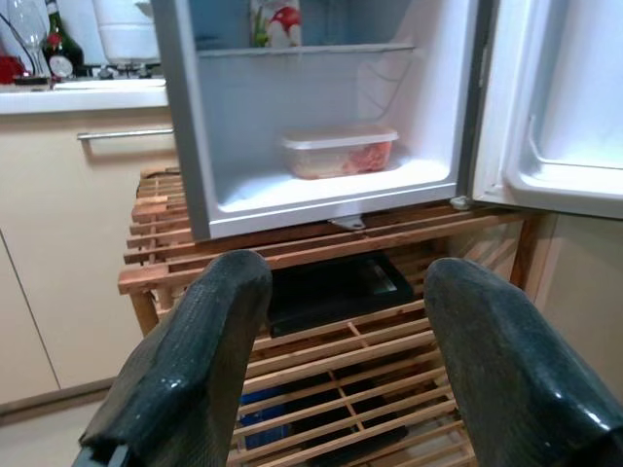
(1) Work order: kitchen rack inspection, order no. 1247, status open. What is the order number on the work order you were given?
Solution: Order no. 1247
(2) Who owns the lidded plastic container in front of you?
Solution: I can't tell who owns it from the photo.
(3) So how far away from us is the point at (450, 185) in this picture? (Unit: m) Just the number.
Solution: 0.567
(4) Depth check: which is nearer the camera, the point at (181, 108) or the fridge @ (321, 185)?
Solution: point at (181, 108)
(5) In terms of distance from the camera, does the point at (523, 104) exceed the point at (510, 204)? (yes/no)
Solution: no
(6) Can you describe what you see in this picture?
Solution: My two dark gripper fingers are in front of an open fridge holding a lidded plastic container, which stands on a slatted wooden rack beside a kitchen counter.
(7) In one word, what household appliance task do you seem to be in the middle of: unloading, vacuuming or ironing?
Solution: Unloading
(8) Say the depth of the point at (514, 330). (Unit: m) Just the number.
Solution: 0.065
